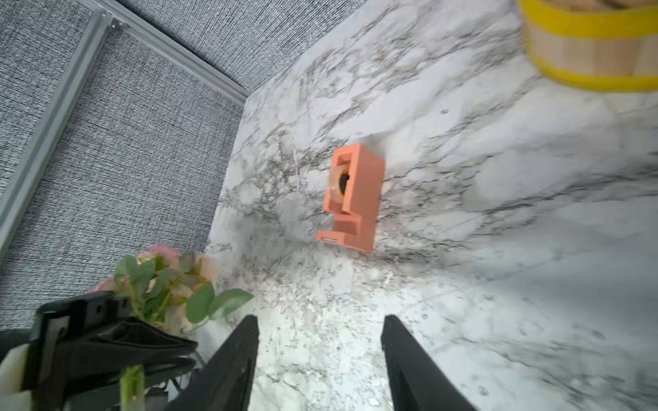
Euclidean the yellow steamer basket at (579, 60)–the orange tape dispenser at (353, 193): 0.204 m
